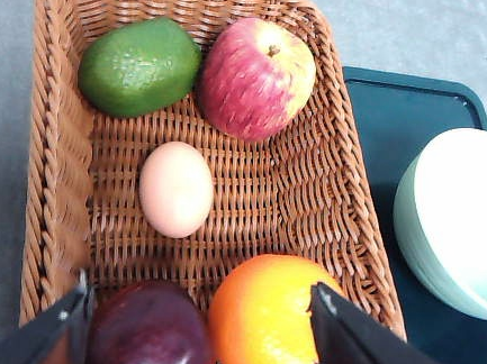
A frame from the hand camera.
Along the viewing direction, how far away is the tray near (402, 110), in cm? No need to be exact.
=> Around 44 cm.
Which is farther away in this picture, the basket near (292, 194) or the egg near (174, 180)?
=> The basket, I'd say.
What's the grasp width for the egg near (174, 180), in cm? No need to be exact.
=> Close to 4 cm.
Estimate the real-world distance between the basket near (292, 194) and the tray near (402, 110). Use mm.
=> Estimated: 163 mm.
